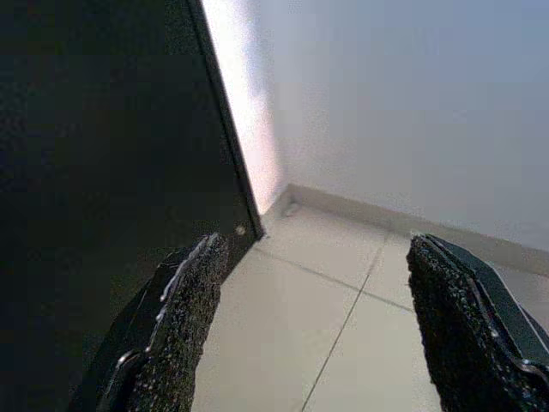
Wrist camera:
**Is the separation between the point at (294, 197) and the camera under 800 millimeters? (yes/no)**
no

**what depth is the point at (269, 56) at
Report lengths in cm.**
Roughly 97.9 centimeters from the viewpoint.

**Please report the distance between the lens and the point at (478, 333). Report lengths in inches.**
That's 2.7 inches.

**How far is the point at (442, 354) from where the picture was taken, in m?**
0.083 meters or so.

